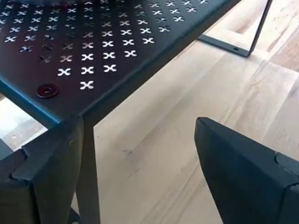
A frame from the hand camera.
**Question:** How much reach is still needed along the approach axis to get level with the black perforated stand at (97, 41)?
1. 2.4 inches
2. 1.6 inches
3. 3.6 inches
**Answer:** 1

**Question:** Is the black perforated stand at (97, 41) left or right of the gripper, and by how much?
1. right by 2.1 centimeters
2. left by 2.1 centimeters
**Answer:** 2

